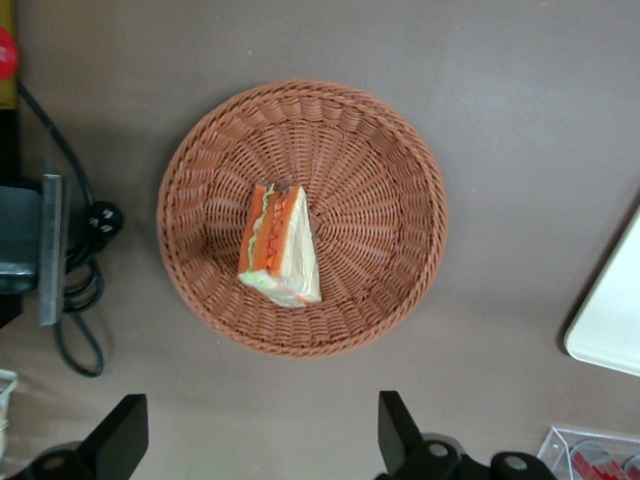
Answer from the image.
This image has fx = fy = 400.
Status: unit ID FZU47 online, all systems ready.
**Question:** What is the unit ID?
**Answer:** FZU47

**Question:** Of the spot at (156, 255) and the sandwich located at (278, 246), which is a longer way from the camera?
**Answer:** spot at (156, 255)

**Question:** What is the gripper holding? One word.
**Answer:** Nothing

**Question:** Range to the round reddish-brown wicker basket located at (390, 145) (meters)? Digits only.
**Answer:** 0.402

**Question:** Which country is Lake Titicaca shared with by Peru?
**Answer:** Bolivia

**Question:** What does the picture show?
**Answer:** A wrapped sandwich wedge sits in a round woven basket on a grey surface, with black gripper jaws at the bottom edge and a black cable on the left.

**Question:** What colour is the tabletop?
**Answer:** The tabletop is grey.

